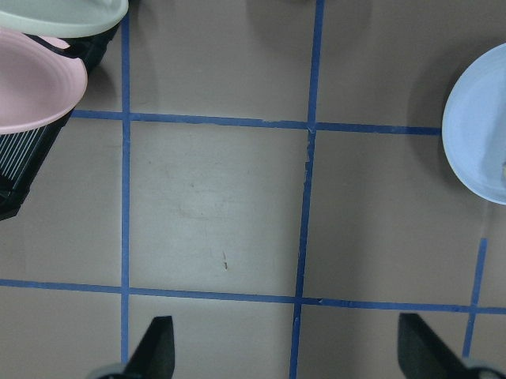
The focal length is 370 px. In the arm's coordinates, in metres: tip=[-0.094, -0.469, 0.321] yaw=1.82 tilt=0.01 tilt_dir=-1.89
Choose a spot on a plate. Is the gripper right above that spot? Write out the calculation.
Plate: at (475, 110)
Going straight down, the gripper lands at: (267, 206)
Error right in the picture ≈ 0.266 m
Error up in the picture ≈ 0.120 m
Picture right, in the arm's axes = (cos(yaw), sin(yaw)) = (cos(1.82), sin(1.82)) = (-0.247, 0.969)
Picture up, in the arm's axes = (-sin(yaw), cos(yaw)) = (-0.969, -0.247)
Move = error right × picture right + error up × picture up = 0.266 × (-0.247, 0.969) + 0.120 × (-0.969, -0.247) = (-0.182, 0.228) m
Target = tip + move = (-0.094, -0.469) + (-0.182, 0.228) = (-0.276, -0.241) m
Length of the move = √((-0.182)² + 0.228²) = 0.292 m
Lined up (within 0.02 m)? 0.292 ≥ 0.02, so no
